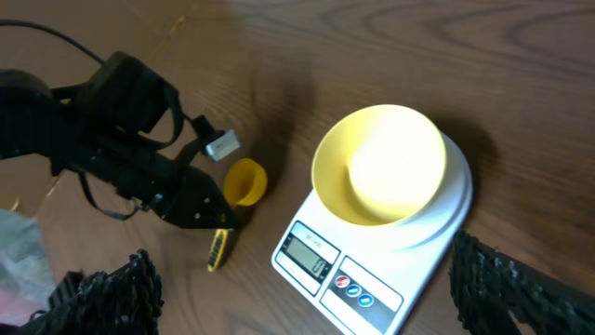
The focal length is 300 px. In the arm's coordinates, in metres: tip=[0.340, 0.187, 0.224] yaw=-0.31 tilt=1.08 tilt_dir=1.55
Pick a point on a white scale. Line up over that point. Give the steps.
White scale: at (358, 268)
Going straight down, the gripper lands at: (415, 331)
Offset right in the image ≈ -0.040 m
Offset up in the image ≈ 0.054 m
Image right, in the arm's axes = (cos(yaw), sin(yaw)) = (cos(-0.31), sin(-0.31)) = (0.952, -0.305)
Image up, in the arm's axes = (-sin(yaw), cos(yaw)) = (0.305, 0.952)
Move = offset right × image right + offset up × image up = -0.040 × (0.952, -0.305) + 0.054 × (0.305, 0.952) = (-0.022, 0.064) m
Goal = tip + move = (0.340, 0.187) + (-0.022, 0.064) = (0.318, 0.251) m
Length of the move = √((-0.022)² + 0.064²) = 0.068 m
Already lined up (within 0.02 m)? 0.068 ≥ 0.02, so no
